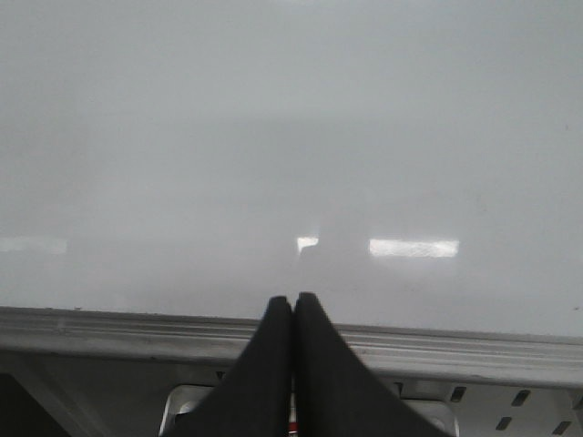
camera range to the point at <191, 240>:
195 millimeters
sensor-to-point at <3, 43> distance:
207 millimeters
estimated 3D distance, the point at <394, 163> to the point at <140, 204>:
111 millimeters
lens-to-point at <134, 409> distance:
357 millimeters
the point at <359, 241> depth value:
185 millimeters
